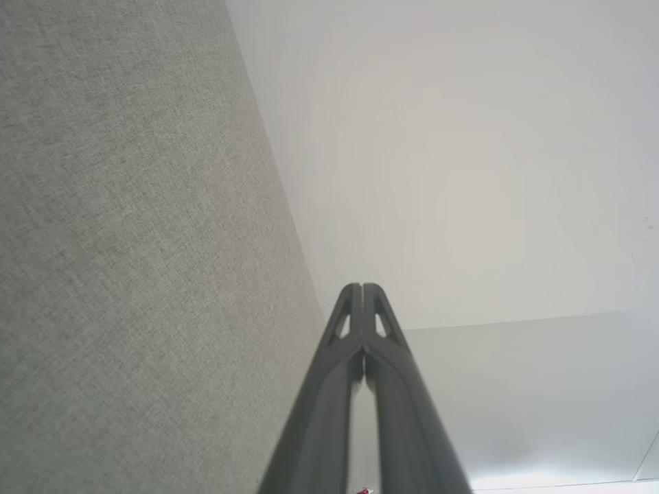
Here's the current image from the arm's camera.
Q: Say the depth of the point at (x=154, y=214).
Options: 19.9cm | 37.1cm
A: 19.9cm
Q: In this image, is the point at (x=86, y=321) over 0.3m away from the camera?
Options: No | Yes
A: No
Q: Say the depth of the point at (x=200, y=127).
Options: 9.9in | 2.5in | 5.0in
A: 9.9in
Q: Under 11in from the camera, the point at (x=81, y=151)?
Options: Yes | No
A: Yes
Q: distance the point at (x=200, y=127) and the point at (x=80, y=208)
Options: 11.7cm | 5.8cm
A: 11.7cm
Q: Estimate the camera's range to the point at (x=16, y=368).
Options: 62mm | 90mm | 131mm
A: 131mm
